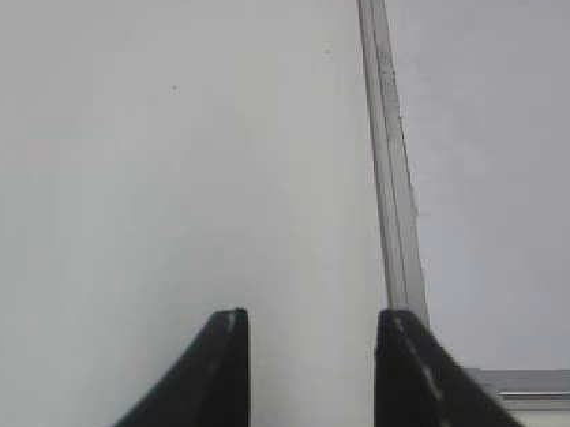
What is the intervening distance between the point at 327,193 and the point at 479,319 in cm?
11.8

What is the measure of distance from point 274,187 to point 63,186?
135 mm

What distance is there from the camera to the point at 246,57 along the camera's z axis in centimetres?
49.4

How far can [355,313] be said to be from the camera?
0.372 m

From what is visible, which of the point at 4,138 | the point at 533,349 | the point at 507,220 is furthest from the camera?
the point at 4,138

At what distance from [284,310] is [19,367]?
14.2 cm

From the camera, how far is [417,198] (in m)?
0.411

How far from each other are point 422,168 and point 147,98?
198 millimetres

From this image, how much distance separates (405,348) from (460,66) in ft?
1.343

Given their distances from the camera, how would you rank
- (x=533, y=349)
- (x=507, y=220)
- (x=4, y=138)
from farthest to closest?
(x=4, y=138)
(x=507, y=220)
(x=533, y=349)

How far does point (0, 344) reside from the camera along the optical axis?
1.208ft

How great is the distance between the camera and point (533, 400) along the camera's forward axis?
340mm

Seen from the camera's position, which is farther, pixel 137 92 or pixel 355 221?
pixel 137 92

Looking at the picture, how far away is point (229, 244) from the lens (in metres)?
0.400

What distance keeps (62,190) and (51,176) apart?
1.5 centimetres

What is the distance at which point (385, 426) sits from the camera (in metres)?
0.115

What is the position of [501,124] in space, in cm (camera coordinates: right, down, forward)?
(14.4, -5.9, 44.3)

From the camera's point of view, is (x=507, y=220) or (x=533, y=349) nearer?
(x=533, y=349)

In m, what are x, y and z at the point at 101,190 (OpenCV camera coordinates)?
(-0.116, -0.015, 0.427)

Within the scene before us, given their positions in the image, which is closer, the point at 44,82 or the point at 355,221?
the point at 355,221

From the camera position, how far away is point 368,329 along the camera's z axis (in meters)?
0.366

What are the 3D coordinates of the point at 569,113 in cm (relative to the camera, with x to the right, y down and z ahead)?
(19.0, -6.7, 44.7)

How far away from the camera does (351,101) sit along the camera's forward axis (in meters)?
0.465
